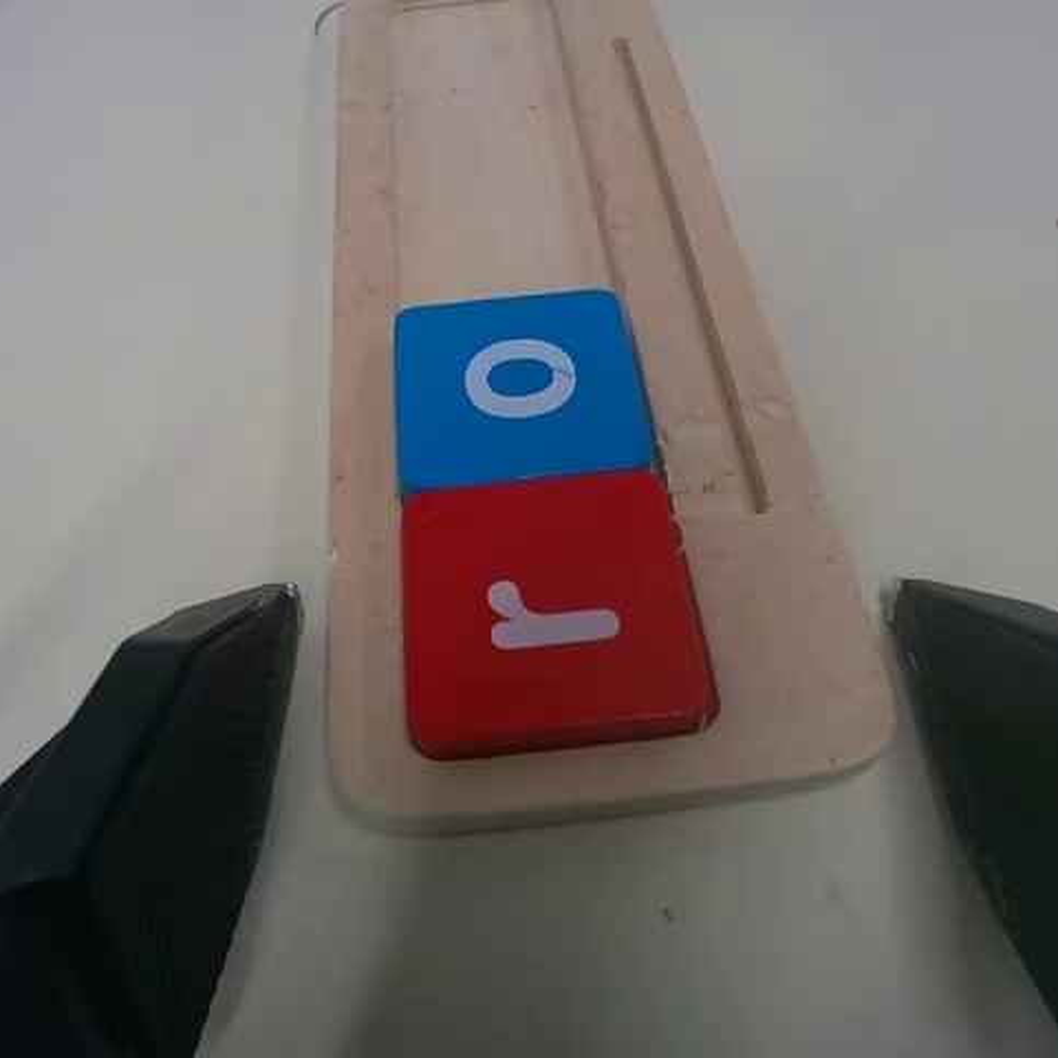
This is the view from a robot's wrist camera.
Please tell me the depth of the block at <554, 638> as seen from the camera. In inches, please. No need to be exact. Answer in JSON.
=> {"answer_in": 3}
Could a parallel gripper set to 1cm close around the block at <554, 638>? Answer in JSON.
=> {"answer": false}
